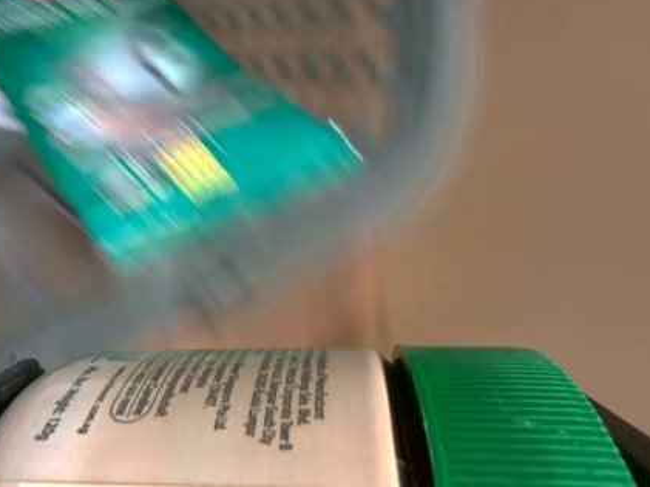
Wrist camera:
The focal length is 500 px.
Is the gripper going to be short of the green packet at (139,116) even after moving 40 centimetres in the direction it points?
No
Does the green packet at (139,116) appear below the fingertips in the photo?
No
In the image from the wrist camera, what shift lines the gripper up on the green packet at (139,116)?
Left by 6.9 centimetres; up by 0.3 centimetres
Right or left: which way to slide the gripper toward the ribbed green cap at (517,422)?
Right
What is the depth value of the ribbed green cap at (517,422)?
6.4 centimetres
